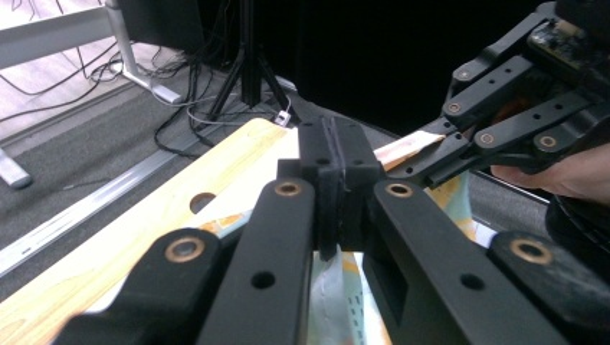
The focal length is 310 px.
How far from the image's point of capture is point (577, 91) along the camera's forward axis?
0.461 feet

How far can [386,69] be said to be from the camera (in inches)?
50.05

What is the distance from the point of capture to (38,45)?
49.12 inches

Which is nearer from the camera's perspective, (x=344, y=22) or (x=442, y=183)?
(x=442, y=183)

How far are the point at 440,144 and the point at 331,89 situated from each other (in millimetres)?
1365

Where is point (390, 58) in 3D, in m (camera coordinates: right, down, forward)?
(0.340, -0.455, 1.236)

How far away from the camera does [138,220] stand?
486 millimetres

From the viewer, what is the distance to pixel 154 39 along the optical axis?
171.9 cm

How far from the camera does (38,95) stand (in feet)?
4.994

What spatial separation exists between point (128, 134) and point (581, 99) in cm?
161.5

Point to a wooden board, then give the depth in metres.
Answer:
(146,216), 0.493 metres

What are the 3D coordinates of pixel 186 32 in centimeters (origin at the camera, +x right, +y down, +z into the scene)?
(-64.1, -76.0, 167.9)

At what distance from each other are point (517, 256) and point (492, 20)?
1.204m

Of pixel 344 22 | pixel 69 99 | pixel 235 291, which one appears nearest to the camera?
pixel 235 291

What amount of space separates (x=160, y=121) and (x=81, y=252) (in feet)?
3.981

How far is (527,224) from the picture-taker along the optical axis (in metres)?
1.344

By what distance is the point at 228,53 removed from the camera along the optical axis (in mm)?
1781
